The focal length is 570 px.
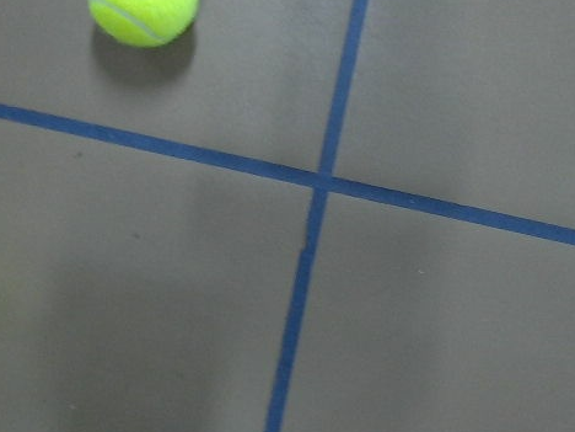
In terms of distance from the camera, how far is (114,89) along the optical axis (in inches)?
14.66

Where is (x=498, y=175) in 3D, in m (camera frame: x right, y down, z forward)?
(0.137, -0.027, 0.377)

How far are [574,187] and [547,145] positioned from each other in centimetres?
3.2

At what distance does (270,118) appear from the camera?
1.228ft

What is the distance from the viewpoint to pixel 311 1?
38.4 centimetres

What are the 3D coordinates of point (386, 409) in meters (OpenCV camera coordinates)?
(0.061, 0.120, 0.357)

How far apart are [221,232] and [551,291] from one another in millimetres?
214

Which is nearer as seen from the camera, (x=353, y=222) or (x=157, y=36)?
(x=157, y=36)

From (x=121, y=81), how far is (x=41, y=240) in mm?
116

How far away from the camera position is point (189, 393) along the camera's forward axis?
0.353 metres

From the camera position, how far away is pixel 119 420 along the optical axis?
0.350m

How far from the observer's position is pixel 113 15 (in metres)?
0.327

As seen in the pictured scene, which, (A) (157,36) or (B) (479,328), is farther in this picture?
(B) (479,328)

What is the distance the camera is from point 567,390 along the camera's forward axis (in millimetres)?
363

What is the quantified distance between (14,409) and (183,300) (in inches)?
4.87

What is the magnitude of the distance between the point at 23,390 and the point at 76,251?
92 millimetres

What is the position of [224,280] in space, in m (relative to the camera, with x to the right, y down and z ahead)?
(-0.040, 0.041, 0.362)

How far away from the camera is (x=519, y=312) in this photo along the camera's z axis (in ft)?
1.206

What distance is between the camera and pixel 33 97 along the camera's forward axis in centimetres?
37.0

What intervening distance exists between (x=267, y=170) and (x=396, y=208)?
3.44 inches
